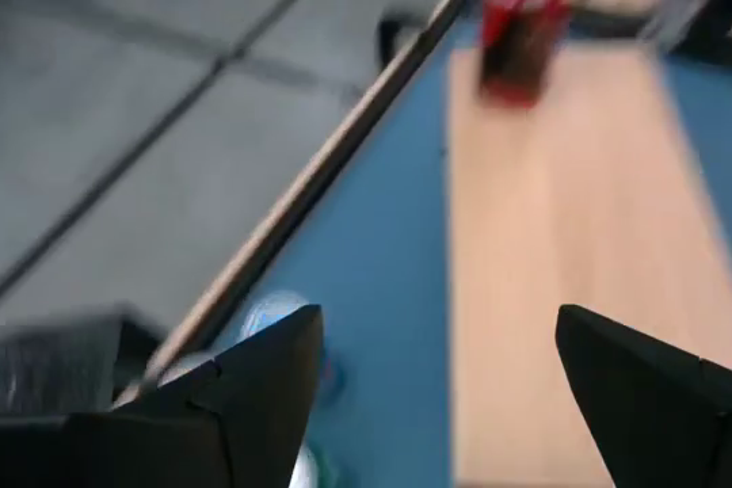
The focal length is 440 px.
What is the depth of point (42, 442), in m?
0.036
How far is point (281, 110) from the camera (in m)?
1.852
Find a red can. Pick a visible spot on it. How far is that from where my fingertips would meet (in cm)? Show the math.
Where the fingertips would meet: at (440, 326), depth ≈ 11.0 cm
Red can: at (523, 22), depth ≈ 32.5 cm
Ahead = object depth - fingertip depth = 32.5 - 11.0 = 21.5 cm
Right of the fingertips ≈ 8.2 cm
Down from the fingertips ≈ -18.8 cm
Distance = √(ahead² + right² + down²) = √(21.5² + 8.2² + (-18.8)²) = 29.7 cm
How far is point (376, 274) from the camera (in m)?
0.498
